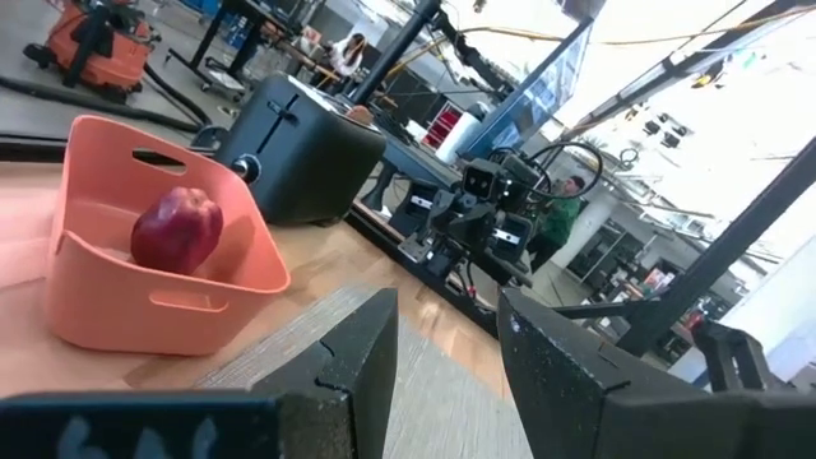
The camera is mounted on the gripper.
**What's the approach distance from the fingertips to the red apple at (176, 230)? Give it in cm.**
20.5 cm

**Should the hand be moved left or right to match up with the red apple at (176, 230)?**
Left

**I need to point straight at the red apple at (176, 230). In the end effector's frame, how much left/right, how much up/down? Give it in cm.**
19.4 cm to the left / 5.1 cm down

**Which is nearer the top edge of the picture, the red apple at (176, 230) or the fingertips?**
The red apple at (176, 230)

